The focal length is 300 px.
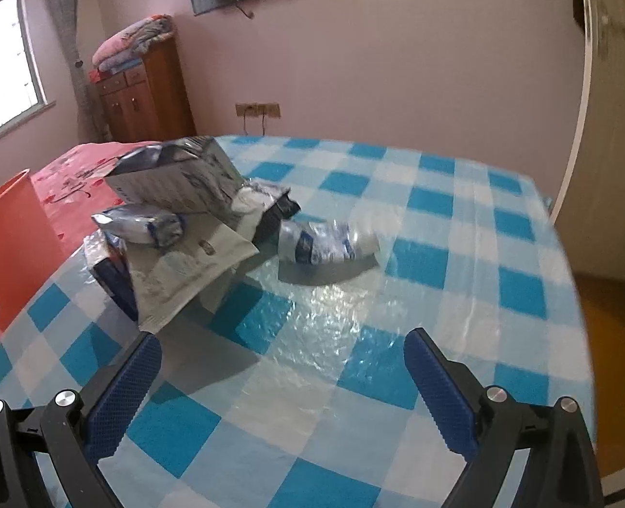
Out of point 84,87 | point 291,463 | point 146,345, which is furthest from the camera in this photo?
point 84,87

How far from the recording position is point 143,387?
0.08 meters

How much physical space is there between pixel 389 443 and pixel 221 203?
20.4 cm

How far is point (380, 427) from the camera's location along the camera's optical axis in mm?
156

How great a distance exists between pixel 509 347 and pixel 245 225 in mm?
234

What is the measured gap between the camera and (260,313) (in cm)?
22.6

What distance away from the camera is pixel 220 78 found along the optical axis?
1609 millimetres

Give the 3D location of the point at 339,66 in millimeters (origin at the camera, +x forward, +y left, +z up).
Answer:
(1247, -151, 911)

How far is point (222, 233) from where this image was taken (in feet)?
0.69

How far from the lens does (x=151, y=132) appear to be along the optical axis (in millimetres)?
1821

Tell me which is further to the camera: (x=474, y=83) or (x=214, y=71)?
(x=214, y=71)

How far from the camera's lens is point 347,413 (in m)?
0.17

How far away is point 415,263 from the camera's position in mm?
257

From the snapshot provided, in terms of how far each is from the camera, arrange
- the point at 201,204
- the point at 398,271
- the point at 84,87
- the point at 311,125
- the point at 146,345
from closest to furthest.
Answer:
the point at 146,345 < the point at 201,204 < the point at 398,271 < the point at 311,125 < the point at 84,87

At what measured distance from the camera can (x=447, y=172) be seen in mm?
378

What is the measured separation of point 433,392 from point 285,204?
0.23 metres

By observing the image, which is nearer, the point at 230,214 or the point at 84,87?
the point at 230,214

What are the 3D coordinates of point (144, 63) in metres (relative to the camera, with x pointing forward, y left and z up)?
(1.421, 1.068, 1.263)

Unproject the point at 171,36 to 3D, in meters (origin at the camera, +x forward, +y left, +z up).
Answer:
(1.463, 0.929, 1.503)

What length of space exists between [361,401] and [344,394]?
0.45 inches

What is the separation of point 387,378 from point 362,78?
141.6cm

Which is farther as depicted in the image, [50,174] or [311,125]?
[311,125]

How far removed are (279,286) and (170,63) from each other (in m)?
2.13
